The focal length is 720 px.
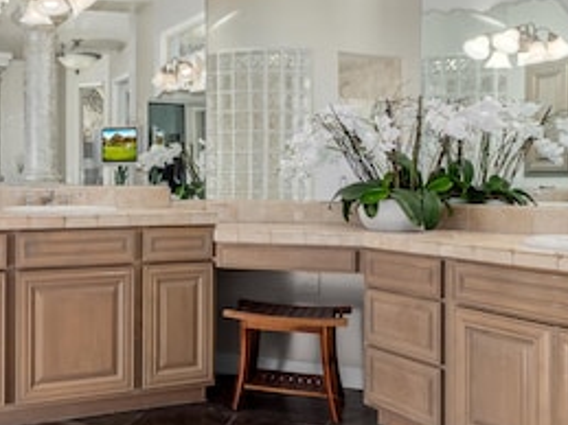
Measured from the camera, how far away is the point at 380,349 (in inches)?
117

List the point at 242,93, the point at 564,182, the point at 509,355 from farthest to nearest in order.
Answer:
the point at 242,93
the point at 564,182
the point at 509,355

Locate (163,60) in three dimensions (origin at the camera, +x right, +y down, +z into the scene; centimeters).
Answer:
(-61, -76, 353)

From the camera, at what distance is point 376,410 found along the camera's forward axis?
126 inches

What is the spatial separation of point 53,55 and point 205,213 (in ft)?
3.43

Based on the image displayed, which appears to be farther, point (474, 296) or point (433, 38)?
point (433, 38)

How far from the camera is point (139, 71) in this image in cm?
347

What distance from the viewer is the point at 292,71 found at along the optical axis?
354cm

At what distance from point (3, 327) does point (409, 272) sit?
5.09ft

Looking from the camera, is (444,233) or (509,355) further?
(444,233)

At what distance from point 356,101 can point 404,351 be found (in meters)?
1.20

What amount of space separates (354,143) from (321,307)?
0.74 meters

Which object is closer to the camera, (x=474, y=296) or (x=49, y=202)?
(x=474, y=296)

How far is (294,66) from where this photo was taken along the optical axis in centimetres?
353

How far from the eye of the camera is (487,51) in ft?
10.5

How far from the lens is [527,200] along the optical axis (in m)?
3.14

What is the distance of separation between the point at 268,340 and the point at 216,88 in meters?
1.29

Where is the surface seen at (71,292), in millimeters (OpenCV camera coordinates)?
(-860, 325, 2786)

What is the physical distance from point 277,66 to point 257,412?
1633 millimetres

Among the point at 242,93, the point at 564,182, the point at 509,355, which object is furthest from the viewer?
the point at 242,93

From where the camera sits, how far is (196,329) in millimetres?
3171

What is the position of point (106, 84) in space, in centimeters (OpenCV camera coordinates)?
(-86, -62, 337)

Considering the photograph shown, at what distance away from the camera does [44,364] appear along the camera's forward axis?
273 cm
